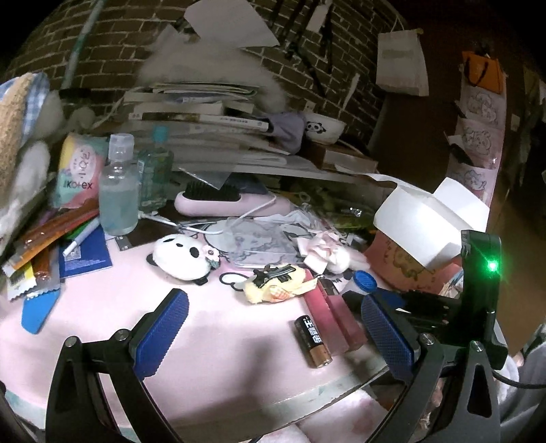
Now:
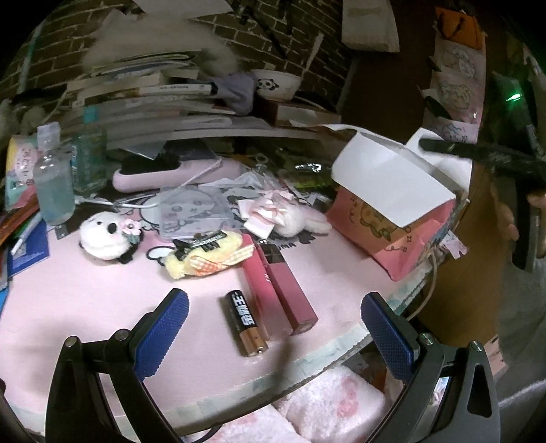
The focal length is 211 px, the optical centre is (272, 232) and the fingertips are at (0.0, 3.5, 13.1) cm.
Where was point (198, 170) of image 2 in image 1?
[256, 204]
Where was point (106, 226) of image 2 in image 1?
[188, 249]
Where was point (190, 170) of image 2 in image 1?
[248, 203]
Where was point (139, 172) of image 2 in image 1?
[203, 199]
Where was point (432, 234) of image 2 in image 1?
[451, 276]
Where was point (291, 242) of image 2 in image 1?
[338, 278]
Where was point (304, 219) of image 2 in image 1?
[349, 259]
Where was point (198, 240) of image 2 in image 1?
[272, 272]
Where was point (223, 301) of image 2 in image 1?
[295, 324]
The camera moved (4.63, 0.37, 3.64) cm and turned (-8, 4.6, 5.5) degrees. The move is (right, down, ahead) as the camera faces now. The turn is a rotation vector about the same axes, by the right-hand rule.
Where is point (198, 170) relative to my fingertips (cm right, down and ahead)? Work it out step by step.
In image 1: (256, 204)
Lens distortion: too large to triangulate
Depth by eye ≈ 26.8 cm
Right of the camera ≈ -10.2 cm
Down from the camera ≈ -8.5 cm
From the fingertips = (right, down, depth) − fingertips = (-10.2, -8.5, 26.8) − (0.0, 3.5, 13.1) = (-10.2, -12.0, 13.7) cm
Between the fingers? no
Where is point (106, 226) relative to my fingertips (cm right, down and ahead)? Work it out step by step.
In image 1: (188, 249)
Lens distortion: too large to triangulate
Depth by eye ≈ 12.8 cm
Right of the camera ≈ -13.1 cm
Down from the camera ≈ -0.5 cm
From the fingertips = (right, down, depth) − fingertips = (-13.1, -0.5, 12.8) − (0.0, 3.5, 13.1) = (-13.1, -4.0, -0.3) cm
Between the fingers? no
